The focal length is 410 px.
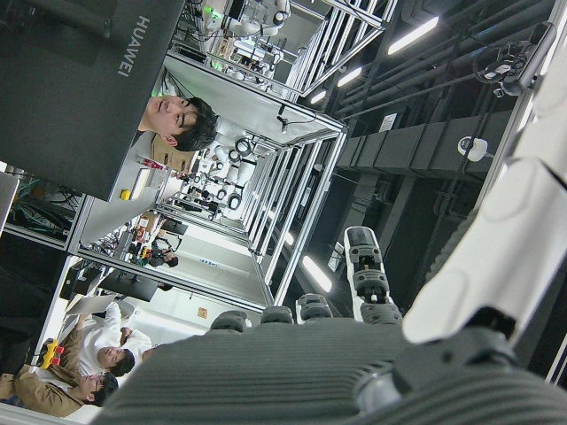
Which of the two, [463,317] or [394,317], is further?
[394,317]

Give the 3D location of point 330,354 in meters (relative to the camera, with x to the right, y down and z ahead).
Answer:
(0.013, 0.040, 0.118)

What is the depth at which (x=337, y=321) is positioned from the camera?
0.139 meters

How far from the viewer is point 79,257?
2.182 metres

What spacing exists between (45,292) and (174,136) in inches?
56.54

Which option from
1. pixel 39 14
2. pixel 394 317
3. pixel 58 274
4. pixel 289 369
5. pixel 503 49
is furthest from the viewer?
pixel 58 274

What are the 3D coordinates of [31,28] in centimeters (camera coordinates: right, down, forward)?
(-42.8, -31.5, 68.9)

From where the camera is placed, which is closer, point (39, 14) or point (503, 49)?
point (503, 49)

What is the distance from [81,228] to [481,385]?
2.300 metres

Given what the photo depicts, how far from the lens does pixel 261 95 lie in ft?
7.431

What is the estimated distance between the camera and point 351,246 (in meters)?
0.269

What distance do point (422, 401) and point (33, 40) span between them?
2.708 ft

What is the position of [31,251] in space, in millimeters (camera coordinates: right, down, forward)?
(-1442, 208, 2331)

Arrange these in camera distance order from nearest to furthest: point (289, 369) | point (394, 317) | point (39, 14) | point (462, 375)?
point (462, 375) < point (289, 369) < point (394, 317) < point (39, 14)

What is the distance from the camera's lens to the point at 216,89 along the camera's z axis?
259.4 centimetres

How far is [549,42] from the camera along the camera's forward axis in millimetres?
569

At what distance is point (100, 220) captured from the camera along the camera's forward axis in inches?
97.44

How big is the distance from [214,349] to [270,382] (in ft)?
0.067

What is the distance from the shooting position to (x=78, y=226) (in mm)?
2084

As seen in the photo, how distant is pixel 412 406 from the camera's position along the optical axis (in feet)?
0.308

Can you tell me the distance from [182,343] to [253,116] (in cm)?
309.1

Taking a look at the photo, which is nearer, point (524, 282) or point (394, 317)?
point (524, 282)

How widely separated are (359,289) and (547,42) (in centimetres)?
54.4
